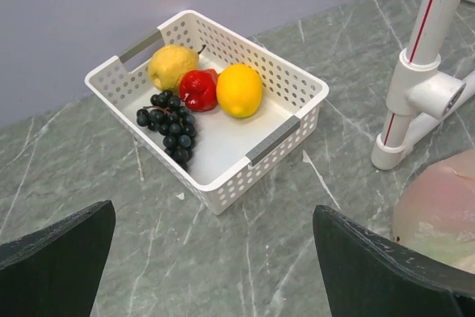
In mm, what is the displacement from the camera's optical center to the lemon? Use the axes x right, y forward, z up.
(-85, 530, 160)
